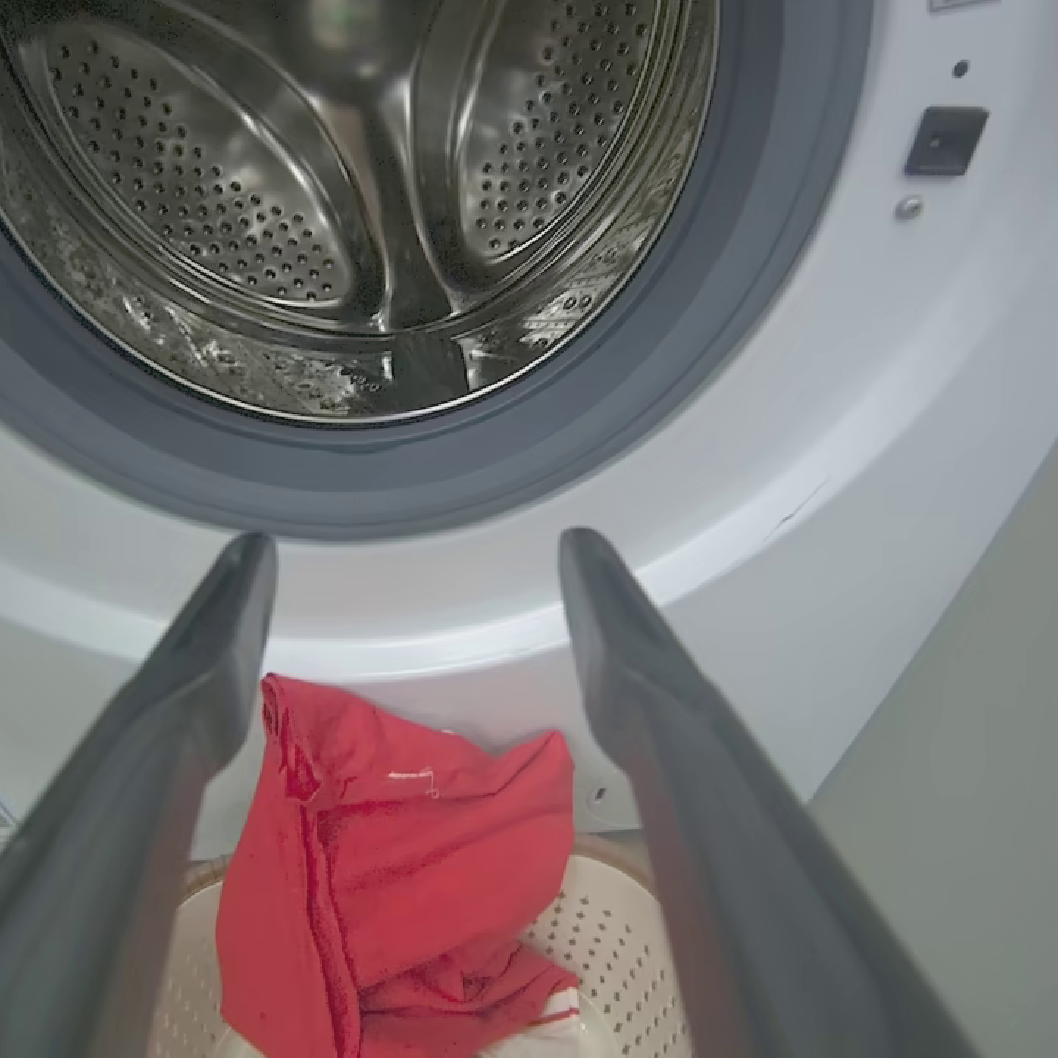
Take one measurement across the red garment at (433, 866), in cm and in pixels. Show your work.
True size: about 17.2 cm
Edges: (228, 866), (565, 866)
Apparent size = 565 - 228 = 337 px
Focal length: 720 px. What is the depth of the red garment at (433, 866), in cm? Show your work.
Depth = focal length * true size / apparent size = 720 * 17.2 / 337 = 36.7 cm
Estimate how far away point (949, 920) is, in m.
0.495
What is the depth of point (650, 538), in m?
0.350
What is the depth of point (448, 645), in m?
0.379
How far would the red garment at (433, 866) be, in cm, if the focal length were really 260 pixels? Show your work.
Depth = focal length * true size / apparent size = 260 * 17.2 / 337 = 13.3 cm
